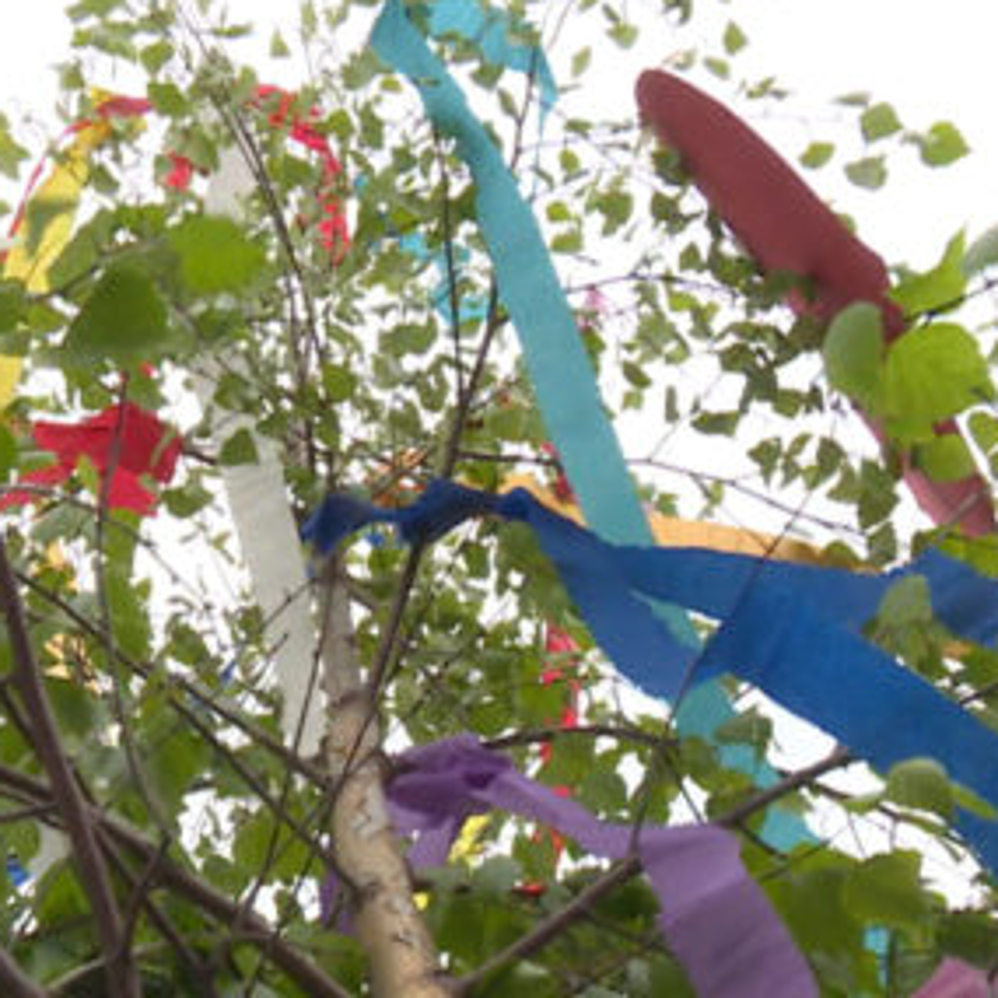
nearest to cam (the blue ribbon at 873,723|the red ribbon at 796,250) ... The blue ribbon
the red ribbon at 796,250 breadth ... 53 mm
